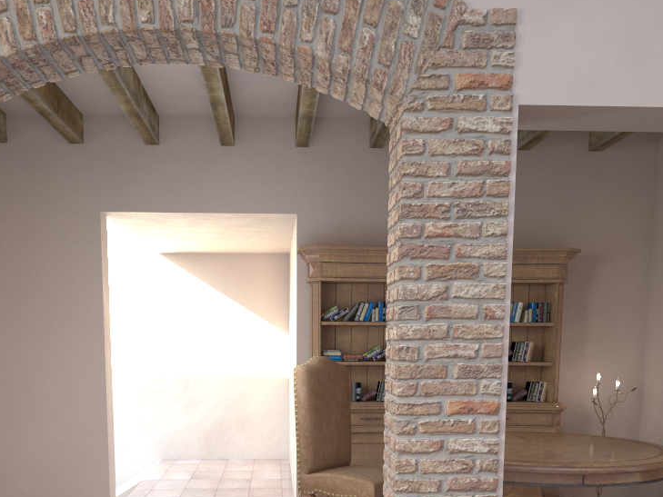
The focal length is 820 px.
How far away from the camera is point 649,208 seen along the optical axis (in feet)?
21.2

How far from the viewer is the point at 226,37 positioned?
11.2 ft

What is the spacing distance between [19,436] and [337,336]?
2.50 m

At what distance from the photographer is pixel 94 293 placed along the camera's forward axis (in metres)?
6.12

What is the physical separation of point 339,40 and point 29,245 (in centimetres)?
357

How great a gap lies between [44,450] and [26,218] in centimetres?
168

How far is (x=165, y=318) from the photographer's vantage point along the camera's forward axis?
903cm

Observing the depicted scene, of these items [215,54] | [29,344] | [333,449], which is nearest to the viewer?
[215,54]

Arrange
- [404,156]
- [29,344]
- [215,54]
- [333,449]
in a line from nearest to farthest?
[404,156] → [215,54] → [333,449] → [29,344]

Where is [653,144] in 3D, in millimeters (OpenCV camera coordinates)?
(2357, -725, 6514)

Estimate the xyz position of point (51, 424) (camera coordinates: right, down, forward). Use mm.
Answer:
(-2093, 1278, 5998)

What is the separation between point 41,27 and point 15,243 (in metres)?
3.12

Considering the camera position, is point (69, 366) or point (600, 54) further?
point (69, 366)

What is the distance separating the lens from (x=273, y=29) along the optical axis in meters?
3.40

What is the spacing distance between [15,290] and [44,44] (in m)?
3.19

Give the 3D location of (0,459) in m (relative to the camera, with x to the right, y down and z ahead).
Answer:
(-2.48, 1.53, 5.94)

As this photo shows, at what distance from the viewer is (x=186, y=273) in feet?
29.8

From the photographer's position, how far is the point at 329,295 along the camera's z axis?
20.3 feet

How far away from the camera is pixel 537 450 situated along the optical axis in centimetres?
442

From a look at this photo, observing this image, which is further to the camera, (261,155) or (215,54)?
(261,155)

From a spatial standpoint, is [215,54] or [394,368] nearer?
[394,368]

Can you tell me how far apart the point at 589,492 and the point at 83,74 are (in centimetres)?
462

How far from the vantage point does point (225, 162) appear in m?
6.28
